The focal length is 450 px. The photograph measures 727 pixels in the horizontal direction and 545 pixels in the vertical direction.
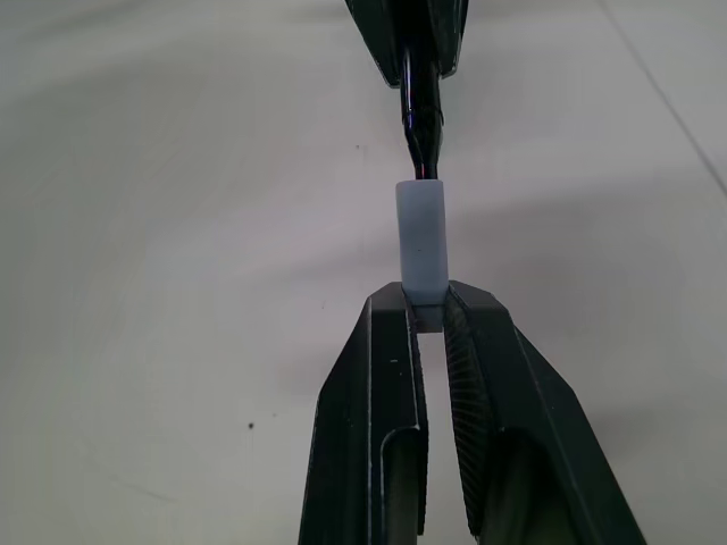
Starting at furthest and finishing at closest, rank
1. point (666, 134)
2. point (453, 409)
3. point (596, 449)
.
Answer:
point (666, 134)
point (453, 409)
point (596, 449)

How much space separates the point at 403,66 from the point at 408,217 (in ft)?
0.141

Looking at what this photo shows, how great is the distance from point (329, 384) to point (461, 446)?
0.027m

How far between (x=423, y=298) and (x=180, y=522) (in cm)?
11.9

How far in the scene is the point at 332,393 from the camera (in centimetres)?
6.6

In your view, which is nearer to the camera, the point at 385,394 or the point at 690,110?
the point at 385,394

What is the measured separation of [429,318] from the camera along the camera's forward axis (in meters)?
0.094

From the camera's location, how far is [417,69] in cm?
11.0

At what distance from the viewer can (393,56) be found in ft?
0.379

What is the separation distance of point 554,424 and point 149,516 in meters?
0.143

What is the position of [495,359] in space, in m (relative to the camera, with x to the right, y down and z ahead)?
(0.021, 0.013, 0.067)

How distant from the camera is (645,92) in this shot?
229 millimetres

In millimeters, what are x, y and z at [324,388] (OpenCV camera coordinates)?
(-5, 18, 67)

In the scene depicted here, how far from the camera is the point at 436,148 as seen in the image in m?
0.107

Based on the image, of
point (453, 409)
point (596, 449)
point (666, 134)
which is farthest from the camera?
point (666, 134)

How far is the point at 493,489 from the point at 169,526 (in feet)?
0.419

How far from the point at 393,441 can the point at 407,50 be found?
9.4 centimetres

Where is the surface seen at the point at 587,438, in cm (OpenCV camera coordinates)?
(3.1, 2.3, 6.0)

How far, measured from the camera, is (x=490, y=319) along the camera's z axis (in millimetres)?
75

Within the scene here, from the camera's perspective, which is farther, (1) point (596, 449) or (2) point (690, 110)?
(2) point (690, 110)

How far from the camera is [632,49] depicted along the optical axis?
0.240 meters

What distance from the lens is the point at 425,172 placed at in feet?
0.343
